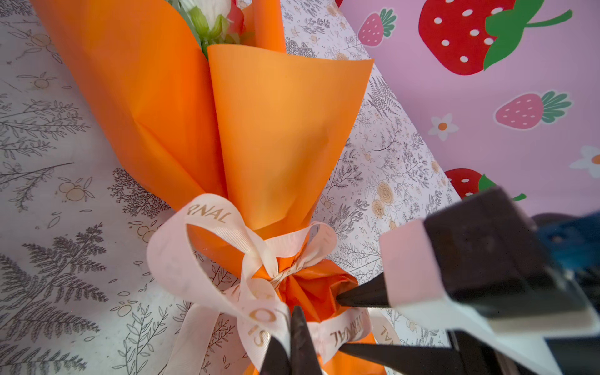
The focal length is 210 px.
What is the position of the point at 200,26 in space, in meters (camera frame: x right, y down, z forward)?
(-0.088, -0.153, 0.202)

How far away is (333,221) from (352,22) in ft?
1.78

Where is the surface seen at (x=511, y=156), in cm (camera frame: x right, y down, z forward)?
(48.5, -8.2, 46.1)

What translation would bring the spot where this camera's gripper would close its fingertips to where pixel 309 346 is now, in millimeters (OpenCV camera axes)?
(7, -5, -25)

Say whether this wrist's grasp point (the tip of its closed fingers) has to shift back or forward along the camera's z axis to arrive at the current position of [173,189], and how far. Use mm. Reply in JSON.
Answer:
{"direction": "forward", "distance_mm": 45}

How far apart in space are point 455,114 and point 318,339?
57.6 cm

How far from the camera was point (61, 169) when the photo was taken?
0.16m

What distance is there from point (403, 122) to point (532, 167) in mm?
277

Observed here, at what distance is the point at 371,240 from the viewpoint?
309 millimetres

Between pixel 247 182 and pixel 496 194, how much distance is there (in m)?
0.14

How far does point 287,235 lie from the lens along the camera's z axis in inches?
6.41

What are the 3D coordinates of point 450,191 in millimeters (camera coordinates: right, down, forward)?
(375, -10, 490)

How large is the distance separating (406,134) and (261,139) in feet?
1.42

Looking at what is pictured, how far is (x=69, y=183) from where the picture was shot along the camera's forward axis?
16.2 centimetres

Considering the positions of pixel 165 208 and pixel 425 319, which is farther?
pixel 165 208

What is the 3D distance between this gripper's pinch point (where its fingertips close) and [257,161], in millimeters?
102

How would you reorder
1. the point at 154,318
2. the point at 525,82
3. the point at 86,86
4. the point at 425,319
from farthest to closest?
the point at 525,82 > the point at 154,318 > the point at 86,86 > the point at 425,319

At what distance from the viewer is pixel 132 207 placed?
6.97 inches

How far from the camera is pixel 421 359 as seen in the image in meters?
0.12

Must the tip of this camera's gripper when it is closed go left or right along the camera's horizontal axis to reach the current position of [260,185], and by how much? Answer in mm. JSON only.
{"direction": "left", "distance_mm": 23}

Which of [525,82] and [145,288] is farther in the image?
[525,82]

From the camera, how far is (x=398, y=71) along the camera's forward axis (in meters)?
0.53

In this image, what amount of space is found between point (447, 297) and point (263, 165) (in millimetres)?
126

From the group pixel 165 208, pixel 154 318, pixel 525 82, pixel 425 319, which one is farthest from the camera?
pixel 525 82

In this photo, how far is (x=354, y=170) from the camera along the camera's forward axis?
33.9 centimetres

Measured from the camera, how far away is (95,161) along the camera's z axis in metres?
0.17

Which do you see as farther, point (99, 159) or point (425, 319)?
point (99, 159)
